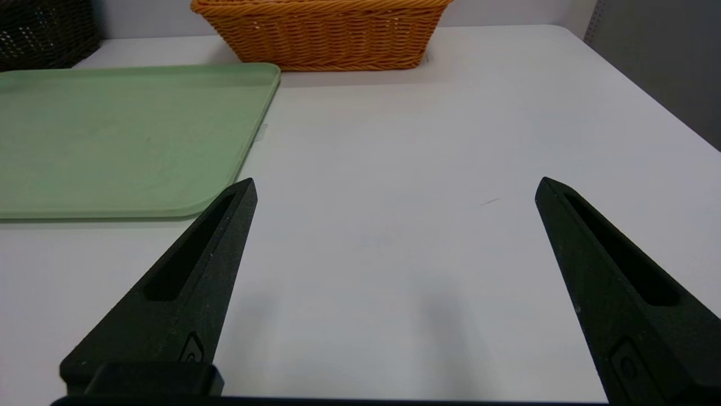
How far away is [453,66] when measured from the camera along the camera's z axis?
0.46 metres

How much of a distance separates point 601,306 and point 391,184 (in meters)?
0.21

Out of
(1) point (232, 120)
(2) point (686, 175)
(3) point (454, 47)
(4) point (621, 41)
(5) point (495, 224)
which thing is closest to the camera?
(5) point (495, 224)

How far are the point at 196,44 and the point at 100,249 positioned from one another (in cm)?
43.6

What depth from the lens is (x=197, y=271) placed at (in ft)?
0.26

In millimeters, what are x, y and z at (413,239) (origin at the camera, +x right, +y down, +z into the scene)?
(33, 23, 244)

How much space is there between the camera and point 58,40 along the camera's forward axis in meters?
0.48

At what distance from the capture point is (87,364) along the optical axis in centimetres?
5.8

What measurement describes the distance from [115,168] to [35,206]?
0.202ft

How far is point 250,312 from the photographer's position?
206 millimetres

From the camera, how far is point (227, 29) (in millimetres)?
413

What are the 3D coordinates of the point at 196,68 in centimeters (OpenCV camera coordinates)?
(-21.1, -17.3, 45.9)

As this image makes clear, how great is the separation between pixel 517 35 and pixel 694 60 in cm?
37.9

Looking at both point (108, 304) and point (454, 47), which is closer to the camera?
point (108, 304)

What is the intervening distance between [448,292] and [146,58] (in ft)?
1.80

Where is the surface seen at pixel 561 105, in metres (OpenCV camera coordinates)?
(0.204, -0.103, 0.374)

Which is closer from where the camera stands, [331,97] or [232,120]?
[232,120]

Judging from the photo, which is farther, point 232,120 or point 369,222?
point 232,120

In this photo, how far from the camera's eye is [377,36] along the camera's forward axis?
0.41 metres

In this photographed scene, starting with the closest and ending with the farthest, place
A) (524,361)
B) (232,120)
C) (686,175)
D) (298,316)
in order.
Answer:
(524,361), (298,316), (686,175), (232,120)

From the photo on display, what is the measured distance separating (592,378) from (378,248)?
0.429ft

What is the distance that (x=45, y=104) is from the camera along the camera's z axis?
41.7 centimetres

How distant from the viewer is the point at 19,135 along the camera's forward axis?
364 mm
